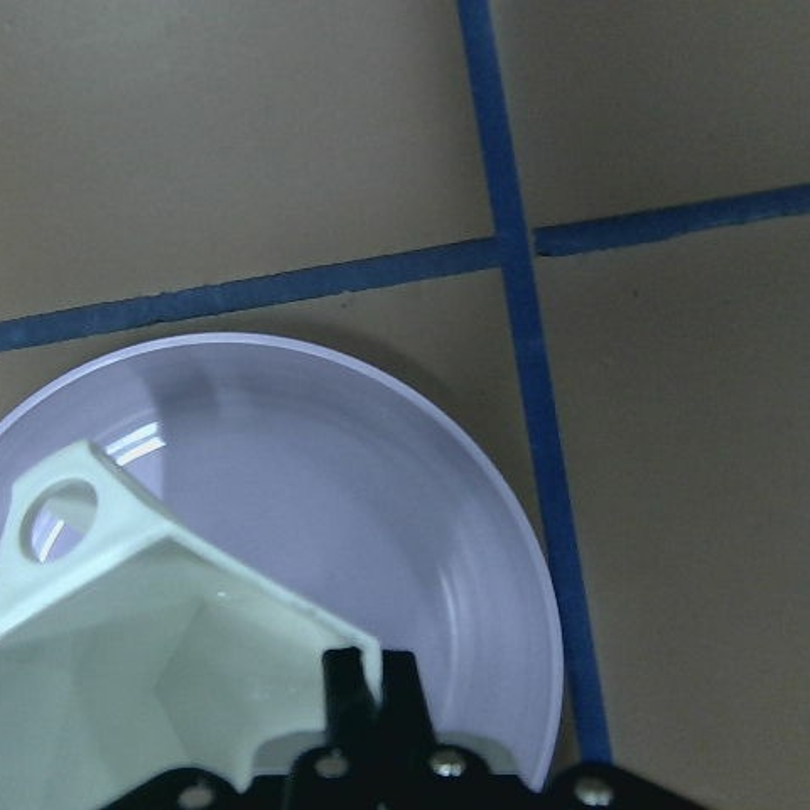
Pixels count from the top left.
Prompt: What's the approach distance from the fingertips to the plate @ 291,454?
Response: 9.6 cm.

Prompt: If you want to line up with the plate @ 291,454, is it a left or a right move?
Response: Left.

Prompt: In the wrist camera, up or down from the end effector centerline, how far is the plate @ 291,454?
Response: 3.2 cm up.

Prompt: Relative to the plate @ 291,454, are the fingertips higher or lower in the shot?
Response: Lower.

